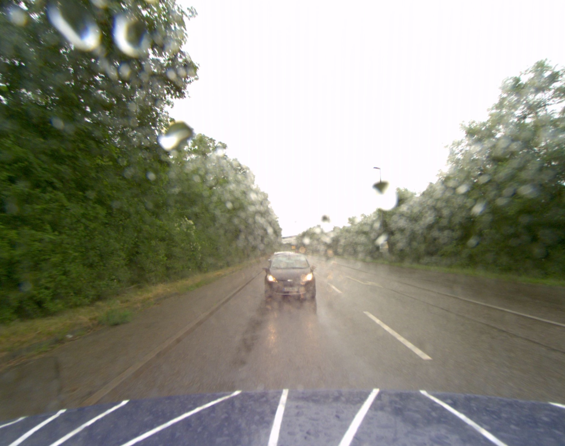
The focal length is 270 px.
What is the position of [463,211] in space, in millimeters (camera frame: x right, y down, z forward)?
(11183, -662, 16505)

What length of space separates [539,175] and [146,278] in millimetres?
15669

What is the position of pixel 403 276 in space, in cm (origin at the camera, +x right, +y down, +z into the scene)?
(680, 302, 1458)

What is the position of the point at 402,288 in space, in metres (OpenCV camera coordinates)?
(4.83, 2.65, 10.43)

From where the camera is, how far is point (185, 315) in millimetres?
6817

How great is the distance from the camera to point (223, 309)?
25.5 feet

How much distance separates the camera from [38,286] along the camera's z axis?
5.30 m

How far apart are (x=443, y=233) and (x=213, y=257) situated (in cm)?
1819

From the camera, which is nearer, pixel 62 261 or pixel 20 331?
pixel 20 331

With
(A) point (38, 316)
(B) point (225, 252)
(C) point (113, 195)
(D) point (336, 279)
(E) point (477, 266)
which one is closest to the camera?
(A) point (38, 316)

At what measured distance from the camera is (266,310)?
7.51 meters

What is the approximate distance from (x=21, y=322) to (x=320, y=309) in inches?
270

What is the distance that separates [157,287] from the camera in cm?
1064

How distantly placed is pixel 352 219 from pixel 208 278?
117ft

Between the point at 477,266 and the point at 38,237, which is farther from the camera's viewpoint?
the point at 477,266

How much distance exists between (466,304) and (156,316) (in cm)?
867

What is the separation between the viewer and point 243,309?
25.4ft

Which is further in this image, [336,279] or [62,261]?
[336,279]

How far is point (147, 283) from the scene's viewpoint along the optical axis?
1016cm

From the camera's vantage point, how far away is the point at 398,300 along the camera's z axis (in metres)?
8.17

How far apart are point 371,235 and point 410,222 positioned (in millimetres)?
6303

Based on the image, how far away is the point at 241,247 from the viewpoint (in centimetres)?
3037

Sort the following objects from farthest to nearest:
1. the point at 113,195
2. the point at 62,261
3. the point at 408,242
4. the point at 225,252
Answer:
the point at 408,242, the point at 225,252, the point at 113,195, the point at 62,261
